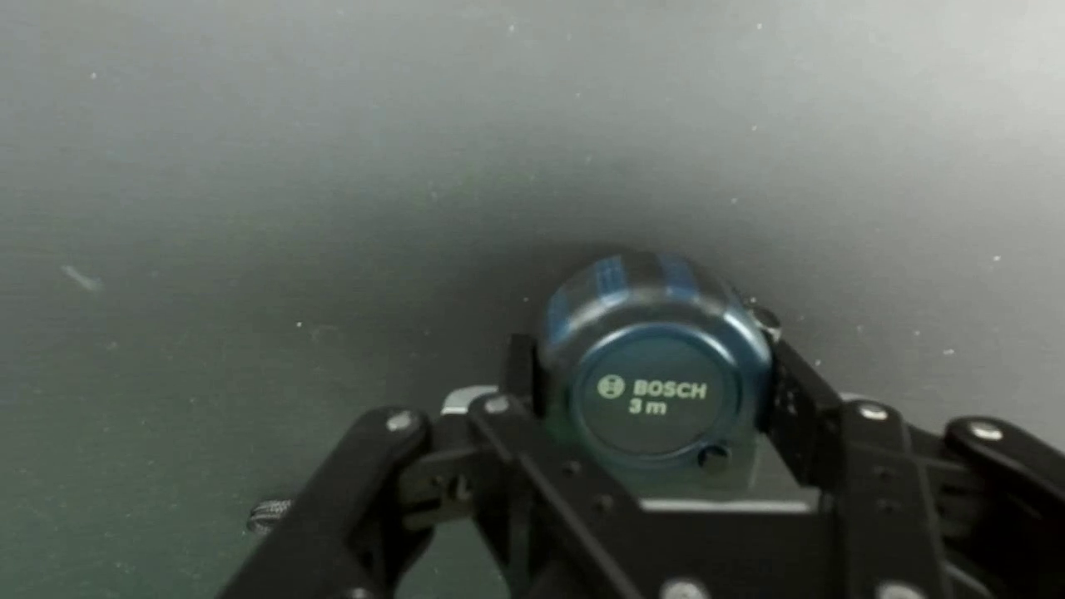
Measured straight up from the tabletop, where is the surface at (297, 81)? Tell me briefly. The surface at (297, 81) is 0 mm above the tabletop.
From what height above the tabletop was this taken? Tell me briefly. The camera is 169 mm above the tabletop.
